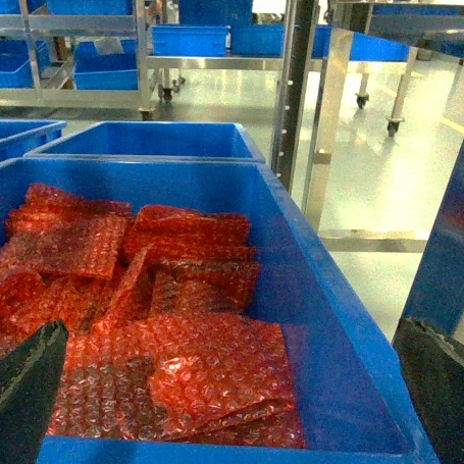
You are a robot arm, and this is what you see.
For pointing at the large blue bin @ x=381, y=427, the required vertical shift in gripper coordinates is down.
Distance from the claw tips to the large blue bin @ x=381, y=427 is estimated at 3.5 inches.
